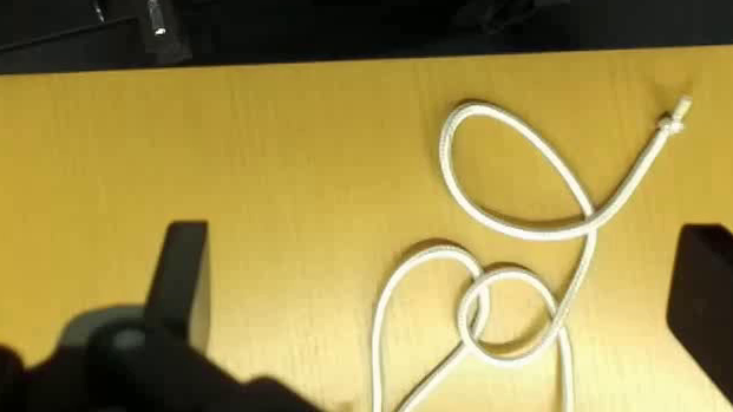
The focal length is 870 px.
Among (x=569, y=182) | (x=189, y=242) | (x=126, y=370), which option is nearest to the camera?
(x=126, y=370)

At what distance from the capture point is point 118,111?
49.8cm

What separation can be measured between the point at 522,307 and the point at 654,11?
1081 millimetres

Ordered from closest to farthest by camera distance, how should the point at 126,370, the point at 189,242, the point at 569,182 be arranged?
the point at 126,370 → the point at 189,242 → the point at 569,182

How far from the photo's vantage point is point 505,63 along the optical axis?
0.491 meters

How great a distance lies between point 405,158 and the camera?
0.497 m

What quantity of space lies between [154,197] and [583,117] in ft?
0.817

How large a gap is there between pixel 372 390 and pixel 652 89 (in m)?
0.229

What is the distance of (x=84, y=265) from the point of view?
50.5 cm

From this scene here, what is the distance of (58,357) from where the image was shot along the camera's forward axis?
119mm

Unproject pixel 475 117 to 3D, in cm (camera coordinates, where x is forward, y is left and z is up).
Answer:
(49.4, -6.0, 5.0)

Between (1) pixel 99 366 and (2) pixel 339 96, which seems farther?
(2) pixel 339 96

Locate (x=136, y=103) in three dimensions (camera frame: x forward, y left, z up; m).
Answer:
(0.497, 0.136, 0.060)

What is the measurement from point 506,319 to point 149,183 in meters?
0.219

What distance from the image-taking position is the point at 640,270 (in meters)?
0.499

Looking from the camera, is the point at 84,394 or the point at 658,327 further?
the point at 658,327

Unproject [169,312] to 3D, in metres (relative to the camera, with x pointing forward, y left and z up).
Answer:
(0.124, 0.029, -0.015)

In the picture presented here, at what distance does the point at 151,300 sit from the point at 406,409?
39.1 centimetres

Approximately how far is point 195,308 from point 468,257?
377 mm

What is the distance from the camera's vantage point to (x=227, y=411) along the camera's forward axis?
9.4 centimetres

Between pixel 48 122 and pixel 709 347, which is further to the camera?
pixel 48 122

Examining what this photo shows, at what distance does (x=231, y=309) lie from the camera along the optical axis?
50.6 cm

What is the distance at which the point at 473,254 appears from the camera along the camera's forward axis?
19.70 inches
